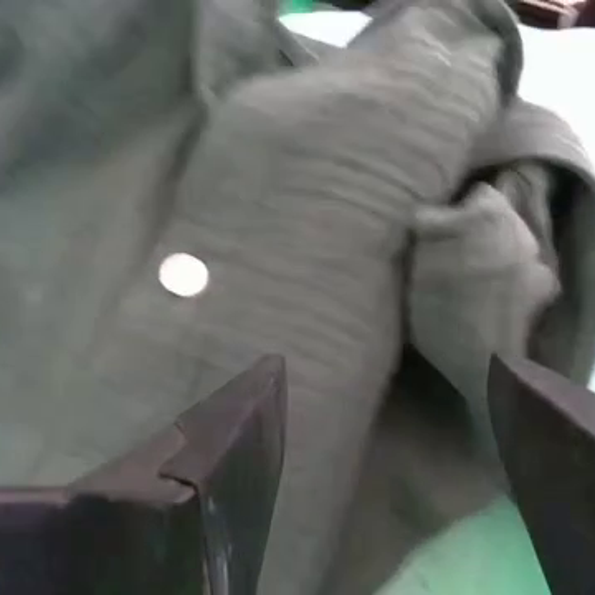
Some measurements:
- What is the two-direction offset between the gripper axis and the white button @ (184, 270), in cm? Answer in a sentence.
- Jog 5.2 centimetres to the left and 1.1 centimetres up.
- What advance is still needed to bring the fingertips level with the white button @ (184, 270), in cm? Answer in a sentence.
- It's 4.5 centimetres.
